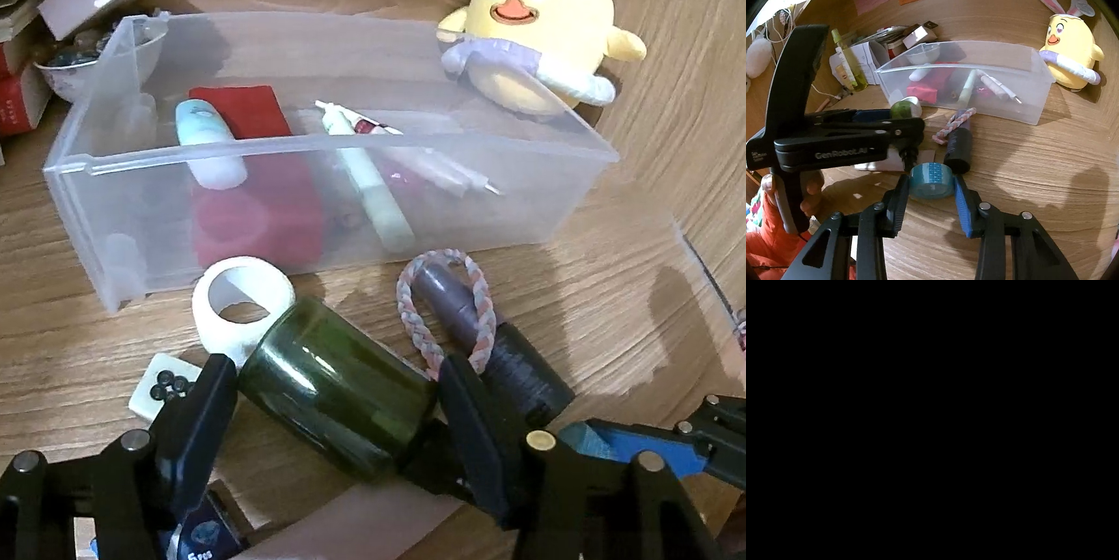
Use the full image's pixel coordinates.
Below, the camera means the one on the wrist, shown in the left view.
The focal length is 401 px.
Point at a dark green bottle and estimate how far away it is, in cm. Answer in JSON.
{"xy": [332, 393], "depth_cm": 10.9}
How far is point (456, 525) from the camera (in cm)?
11.8
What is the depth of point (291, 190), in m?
0.14
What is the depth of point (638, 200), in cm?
29.9
